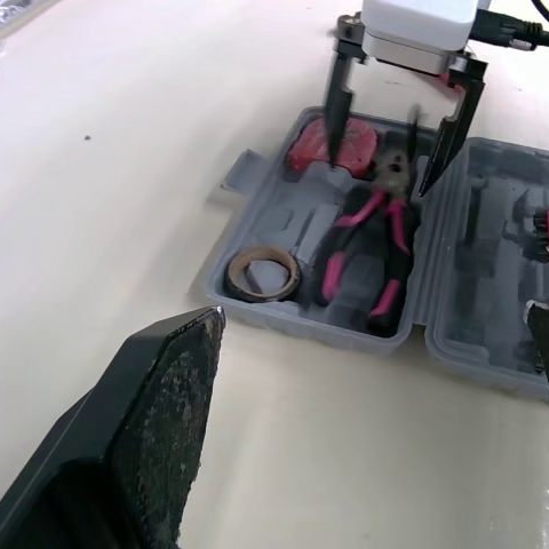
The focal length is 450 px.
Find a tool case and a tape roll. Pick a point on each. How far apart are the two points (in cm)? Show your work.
Tool case: at (477, 268), depth ≈ 27.2 cm
Tape roll: at (273, 254), depth ≈ 27.1 cm
Gap in the image plane ≈ 12.3 cm
Depth gap = 27.2 - 27.1 = 0.1 cm
Straight-line distance = √(gap in the image plane² + depth gap²) = √(12.3² + 0.1²) = 12.3 cm
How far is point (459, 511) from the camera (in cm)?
20.2
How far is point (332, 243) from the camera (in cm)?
27.9
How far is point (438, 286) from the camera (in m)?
0.258
